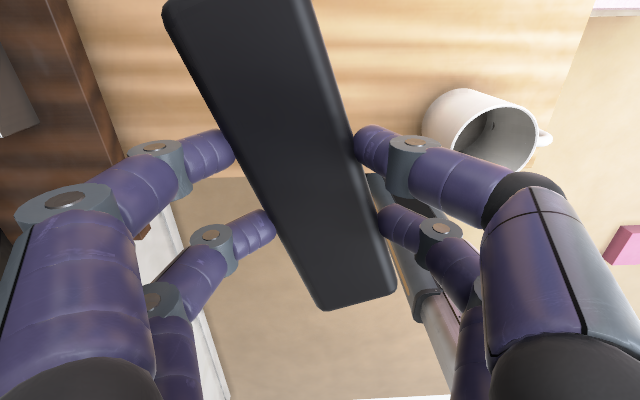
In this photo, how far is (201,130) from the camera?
1.243ft

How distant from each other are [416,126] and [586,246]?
0.353 m

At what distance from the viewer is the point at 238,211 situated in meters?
1.828

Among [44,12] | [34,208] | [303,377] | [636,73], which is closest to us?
[34,208]

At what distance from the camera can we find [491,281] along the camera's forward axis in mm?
61

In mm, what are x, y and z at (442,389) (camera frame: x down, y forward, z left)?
(1906, 3002, -1232)

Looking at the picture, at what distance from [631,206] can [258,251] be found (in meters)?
2.453

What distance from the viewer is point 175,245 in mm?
1834

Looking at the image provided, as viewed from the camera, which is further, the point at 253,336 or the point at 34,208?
the point at 253,336

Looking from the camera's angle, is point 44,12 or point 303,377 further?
point 303,377

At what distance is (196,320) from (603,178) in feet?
9.303

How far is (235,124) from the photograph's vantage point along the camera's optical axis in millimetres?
125

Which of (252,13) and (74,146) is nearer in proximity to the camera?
(252,13)

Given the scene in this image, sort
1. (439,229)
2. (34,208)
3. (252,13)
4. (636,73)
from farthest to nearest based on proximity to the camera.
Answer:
(636,73) > (439,229) > (252,13) > (34,208)

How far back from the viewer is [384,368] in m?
2.766

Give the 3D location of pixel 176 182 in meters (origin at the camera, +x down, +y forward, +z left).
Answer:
(-0.007, 0.111, 0.053)

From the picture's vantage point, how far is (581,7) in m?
0.328

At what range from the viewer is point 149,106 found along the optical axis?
0.361m

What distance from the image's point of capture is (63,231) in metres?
0.065

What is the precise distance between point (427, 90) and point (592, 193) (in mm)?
2185

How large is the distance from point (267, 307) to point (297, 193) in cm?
231.9

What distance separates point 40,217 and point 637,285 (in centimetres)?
347.0

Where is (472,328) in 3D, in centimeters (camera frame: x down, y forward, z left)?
(4.2, 9.7, -5.0)
